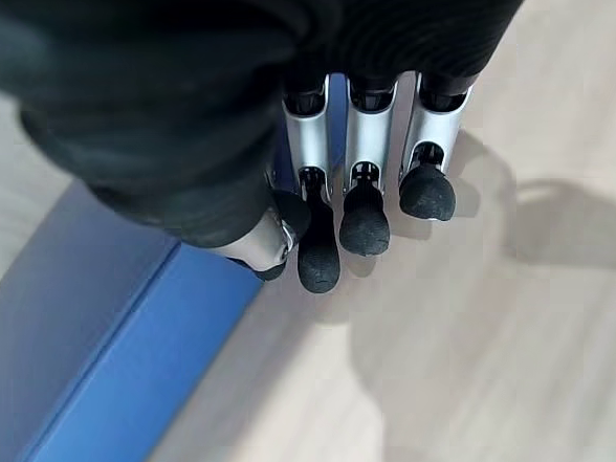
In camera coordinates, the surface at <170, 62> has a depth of 4 centimeters.
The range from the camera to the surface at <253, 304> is 19 centimeters.
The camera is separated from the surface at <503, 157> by 16 centimeters.
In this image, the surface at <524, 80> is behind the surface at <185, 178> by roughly 11 centimeters.
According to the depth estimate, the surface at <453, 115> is 12 centimeters from the camera.
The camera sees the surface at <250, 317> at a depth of 19 centimeters.
